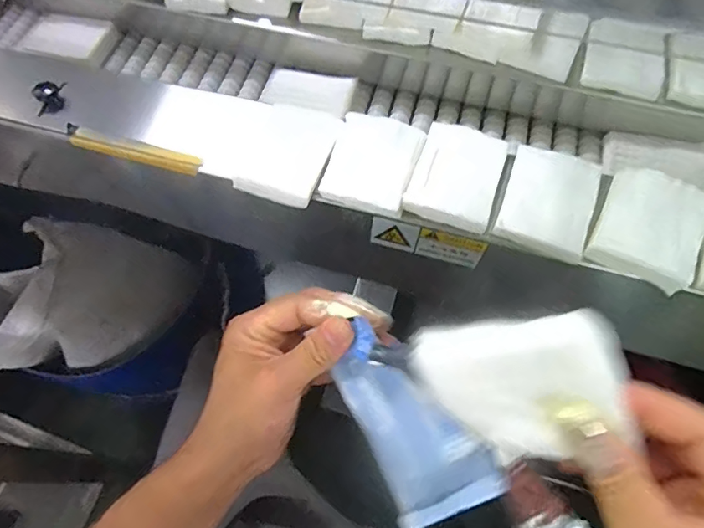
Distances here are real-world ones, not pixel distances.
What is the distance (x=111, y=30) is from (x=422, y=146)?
43.7 centimetres

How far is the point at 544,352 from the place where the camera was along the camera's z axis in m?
0.25

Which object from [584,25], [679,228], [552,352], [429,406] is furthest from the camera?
[584,25]

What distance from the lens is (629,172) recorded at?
0.43 m

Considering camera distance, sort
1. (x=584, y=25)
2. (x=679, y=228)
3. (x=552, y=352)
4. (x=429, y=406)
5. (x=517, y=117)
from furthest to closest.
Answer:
(x=517, y=117) → (x=584, y=25) → (x=679, y=228) → (x=429, y=406) → (x=552, y=352)

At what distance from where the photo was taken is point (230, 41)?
1.976 feet

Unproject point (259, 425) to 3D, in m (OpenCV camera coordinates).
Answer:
(-0.058, 0.100, 0.300)

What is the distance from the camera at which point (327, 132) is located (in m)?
0.44

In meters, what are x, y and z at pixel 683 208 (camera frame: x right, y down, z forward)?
(0.273, -0.046, 0.409)

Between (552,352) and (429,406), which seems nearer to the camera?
(552,352)

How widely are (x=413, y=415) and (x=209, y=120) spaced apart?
13.24 inches

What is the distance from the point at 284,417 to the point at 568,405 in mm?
165

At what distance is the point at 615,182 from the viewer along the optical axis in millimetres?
431

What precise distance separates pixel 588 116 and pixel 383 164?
287 mm

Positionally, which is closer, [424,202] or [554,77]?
[424,202]

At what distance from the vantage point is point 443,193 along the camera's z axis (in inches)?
16.41

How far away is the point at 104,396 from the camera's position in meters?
1.08

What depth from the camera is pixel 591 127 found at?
558 millimetres

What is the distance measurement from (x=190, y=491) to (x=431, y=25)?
484 millimetres

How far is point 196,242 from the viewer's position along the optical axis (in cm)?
93.8

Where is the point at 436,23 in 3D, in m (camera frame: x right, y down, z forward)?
(0.090, -0.257, 0.502)

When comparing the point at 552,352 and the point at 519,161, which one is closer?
the point at 552,352

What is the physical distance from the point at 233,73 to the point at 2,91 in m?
0.35
